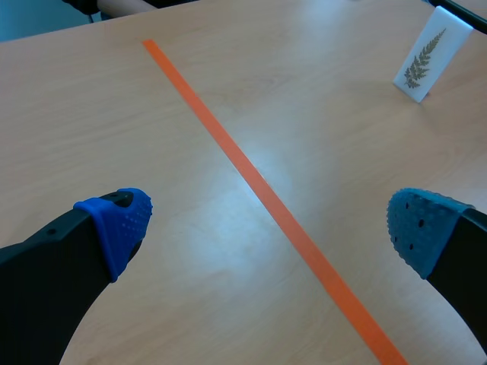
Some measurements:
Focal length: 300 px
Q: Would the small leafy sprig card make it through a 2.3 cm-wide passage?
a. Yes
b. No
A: b.
